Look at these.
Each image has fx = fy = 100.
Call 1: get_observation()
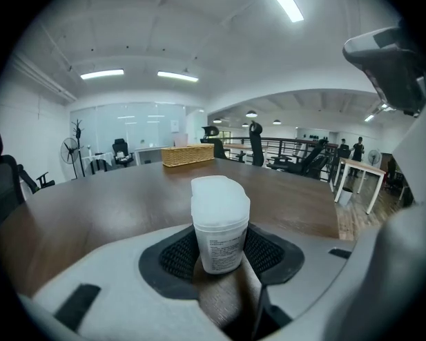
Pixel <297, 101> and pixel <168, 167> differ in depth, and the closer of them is pixel <168, 167>.
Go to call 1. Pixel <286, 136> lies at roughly 582 cm from the camera.
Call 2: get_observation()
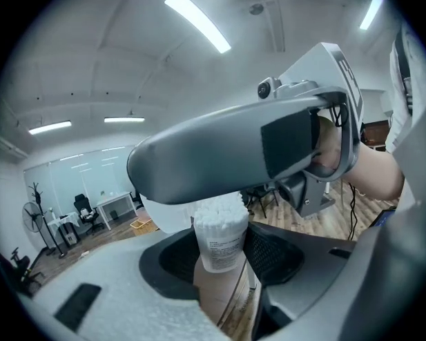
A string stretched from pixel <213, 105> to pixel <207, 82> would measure 75 cm.
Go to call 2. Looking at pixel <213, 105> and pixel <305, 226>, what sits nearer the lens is pixel <305, 226>.
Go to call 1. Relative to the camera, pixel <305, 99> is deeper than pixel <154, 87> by 52 cm.
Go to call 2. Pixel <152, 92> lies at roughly 274 cm from the camera.
